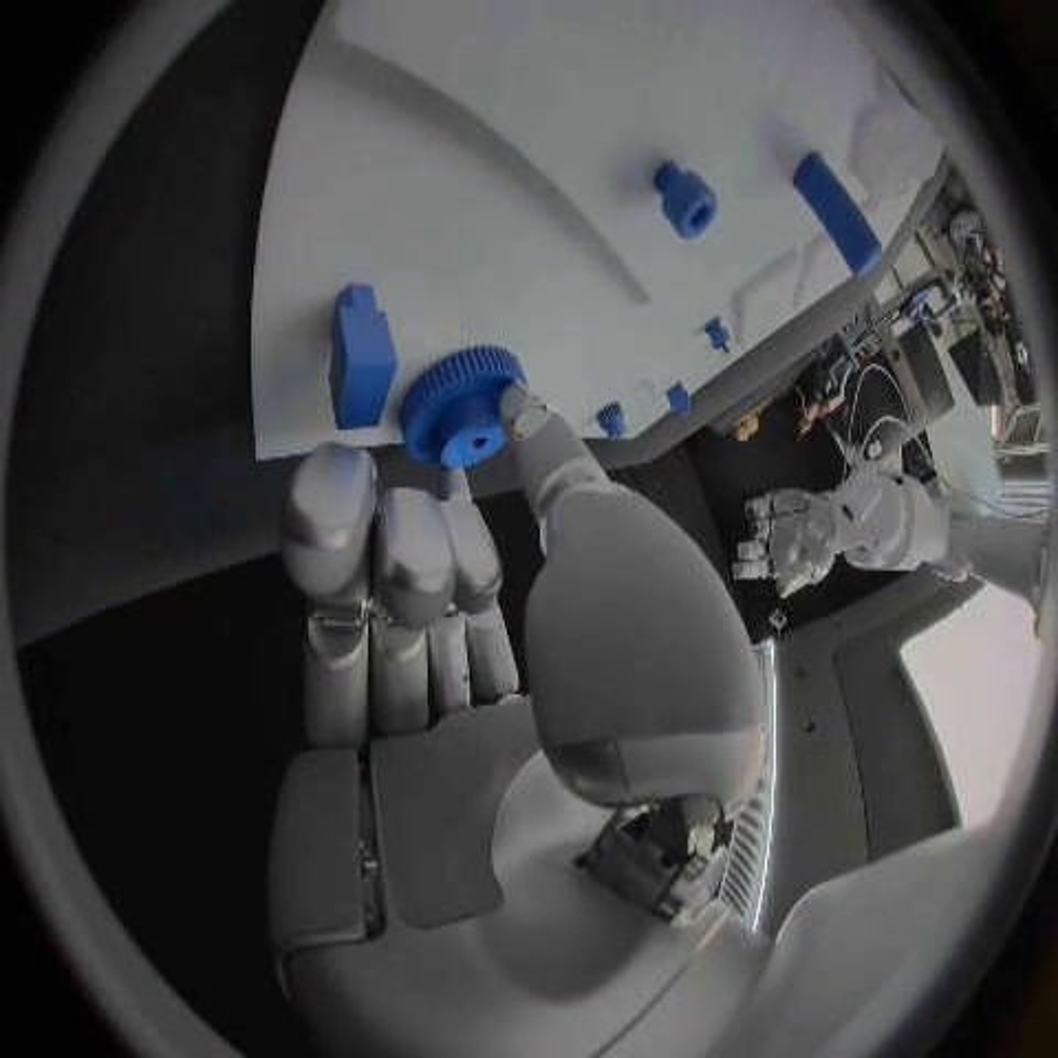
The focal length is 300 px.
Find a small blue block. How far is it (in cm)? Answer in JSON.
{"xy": [362, 351], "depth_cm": 5.7}
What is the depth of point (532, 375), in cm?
14.4
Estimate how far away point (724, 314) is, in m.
0.163
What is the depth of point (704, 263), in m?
0.103
